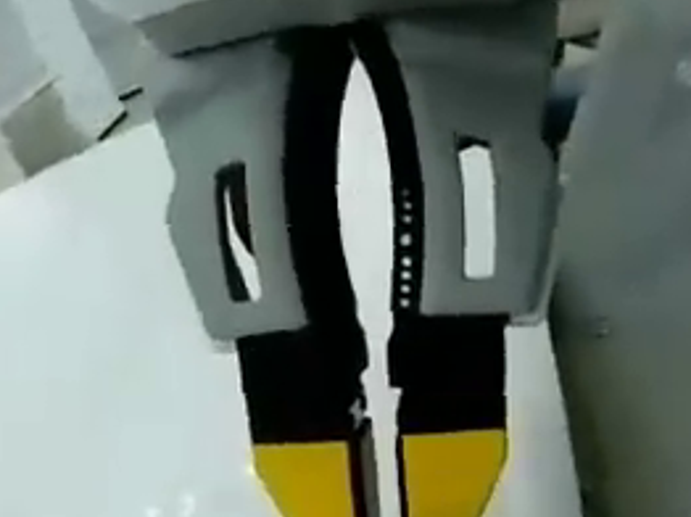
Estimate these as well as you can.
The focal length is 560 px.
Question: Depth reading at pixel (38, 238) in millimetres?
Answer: Maybe 639 mm.

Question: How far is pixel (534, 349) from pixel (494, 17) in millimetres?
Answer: Roughly 193 mm.

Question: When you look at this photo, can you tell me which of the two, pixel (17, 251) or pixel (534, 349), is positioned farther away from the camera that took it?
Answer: Pixel (17, 251) is deeper.

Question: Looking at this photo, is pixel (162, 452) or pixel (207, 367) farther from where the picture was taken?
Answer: Pixel (207, 367) lies farther out.

